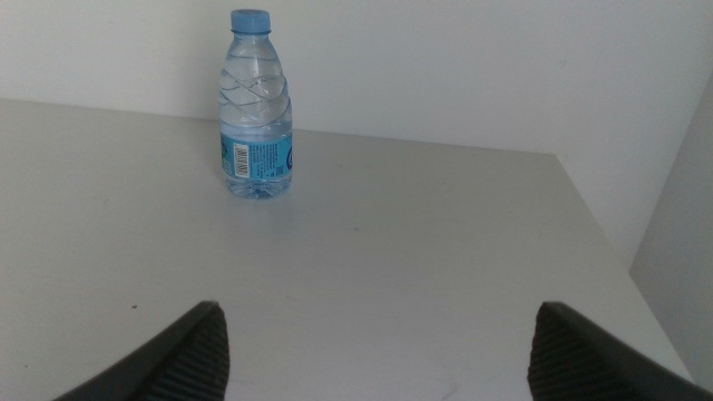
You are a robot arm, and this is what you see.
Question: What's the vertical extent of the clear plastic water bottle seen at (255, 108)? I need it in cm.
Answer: 16.4 centimeters

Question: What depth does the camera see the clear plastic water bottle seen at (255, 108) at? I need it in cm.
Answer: 45.1 centimeters

